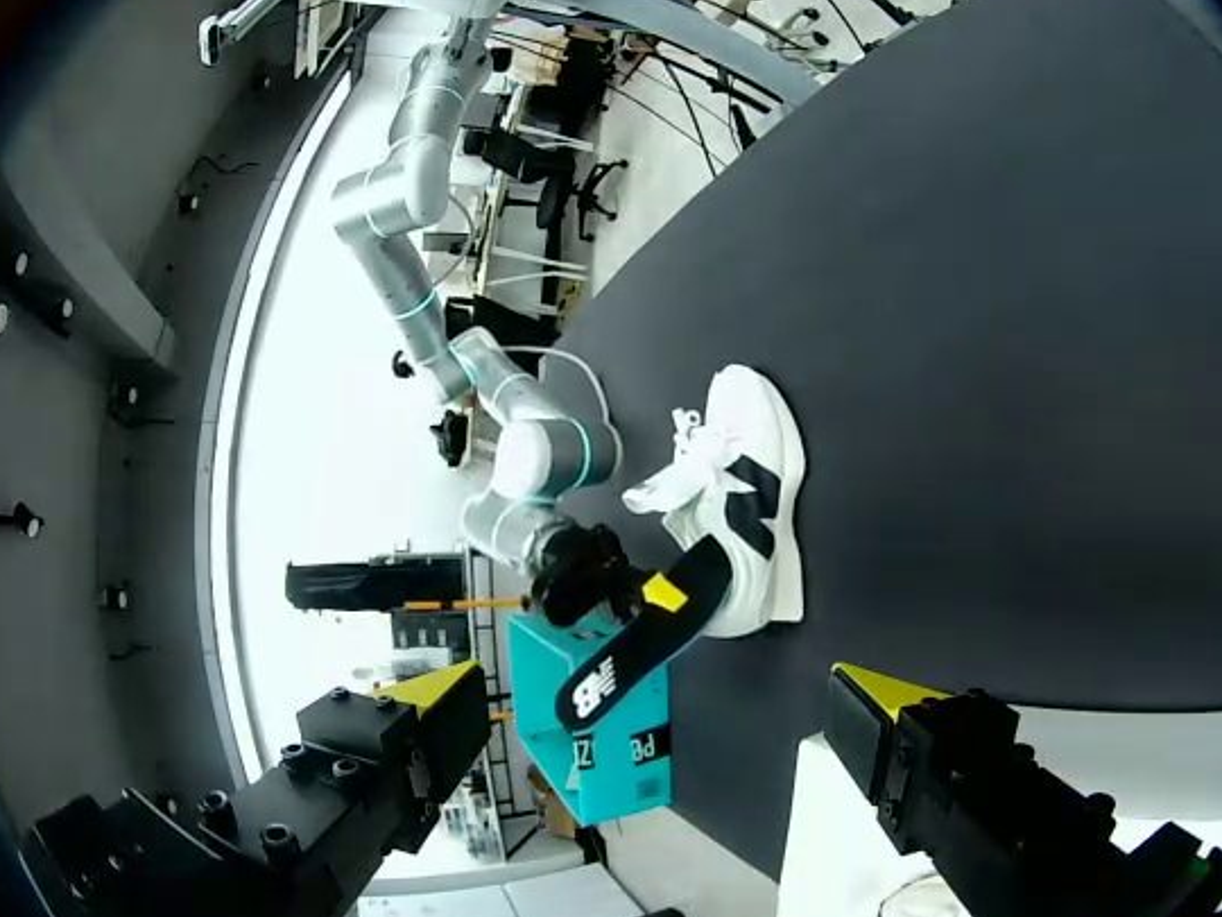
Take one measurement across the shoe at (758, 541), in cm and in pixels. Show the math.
Actual size ≈ 25.2 cm
Opposite edges: (680, 411), (802, 615)
Apparent size = √((802 - 680)² + (615 - 411)²) = 238 px
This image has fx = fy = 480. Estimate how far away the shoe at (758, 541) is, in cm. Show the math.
Distance from the camera = focal length · actual size / apparent size = 480 · 25.2 / 238 = 50.8 cm
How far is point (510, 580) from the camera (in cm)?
343.1
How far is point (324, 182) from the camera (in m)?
2.749
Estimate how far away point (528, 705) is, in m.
0.955
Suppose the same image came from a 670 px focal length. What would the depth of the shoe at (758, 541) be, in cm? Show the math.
Distance from the camera = focal length · actual size / apparent size = 670 · 25.2 / 238 = 70.9 cm
